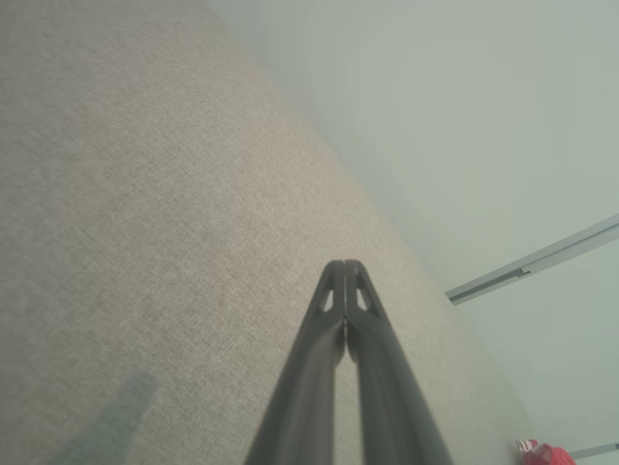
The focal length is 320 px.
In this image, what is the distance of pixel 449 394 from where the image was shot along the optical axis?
0.316 meters

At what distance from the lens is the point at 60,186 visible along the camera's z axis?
15.6cm

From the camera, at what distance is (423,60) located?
0.577m

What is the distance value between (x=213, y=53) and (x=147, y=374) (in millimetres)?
278

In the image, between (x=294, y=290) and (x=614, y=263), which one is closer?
(x=294, y=290)

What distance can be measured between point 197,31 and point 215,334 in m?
0.281

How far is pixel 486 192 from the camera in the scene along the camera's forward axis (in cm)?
67.5

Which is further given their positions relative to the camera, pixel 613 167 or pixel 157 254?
pixel 613 167

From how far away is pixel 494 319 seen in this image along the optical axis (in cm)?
90.1

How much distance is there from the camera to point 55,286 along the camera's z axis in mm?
141

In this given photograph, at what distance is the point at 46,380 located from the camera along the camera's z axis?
128 mm

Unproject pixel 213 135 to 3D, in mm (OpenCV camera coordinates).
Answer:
(-71, -72, 244)

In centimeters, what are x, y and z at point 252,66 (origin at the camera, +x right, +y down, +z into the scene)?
(-6.4, -18.3, 35.5)

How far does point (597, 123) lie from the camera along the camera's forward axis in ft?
1.834

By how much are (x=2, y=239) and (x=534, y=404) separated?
1311 millimetres

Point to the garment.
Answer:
(543, 453)

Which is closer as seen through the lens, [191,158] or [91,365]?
[91,365]

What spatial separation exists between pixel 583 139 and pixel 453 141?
10.23 inches
